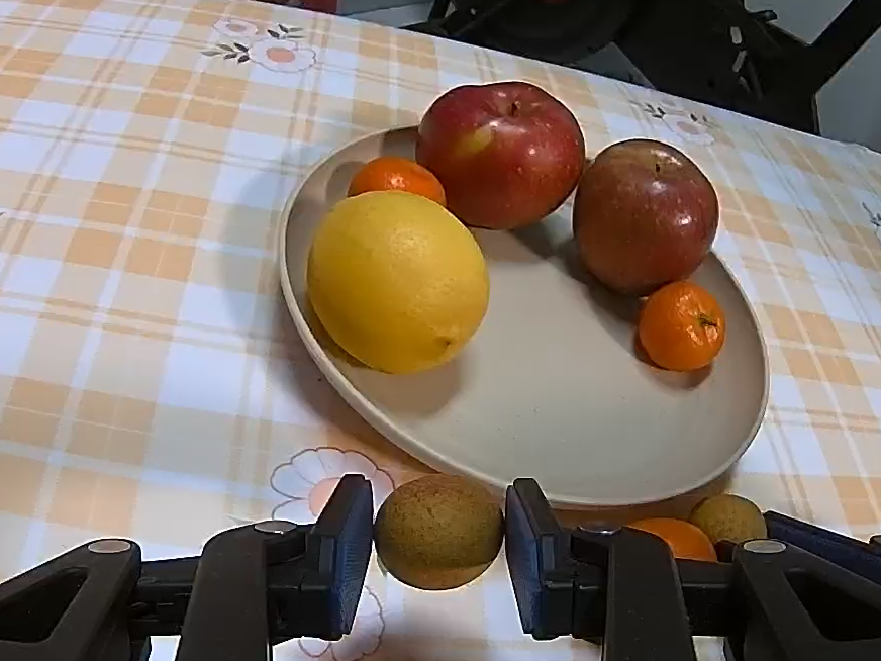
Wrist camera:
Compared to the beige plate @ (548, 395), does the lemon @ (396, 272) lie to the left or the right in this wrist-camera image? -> Left
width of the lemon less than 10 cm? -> Yep
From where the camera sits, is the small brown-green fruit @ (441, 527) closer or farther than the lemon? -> Closer
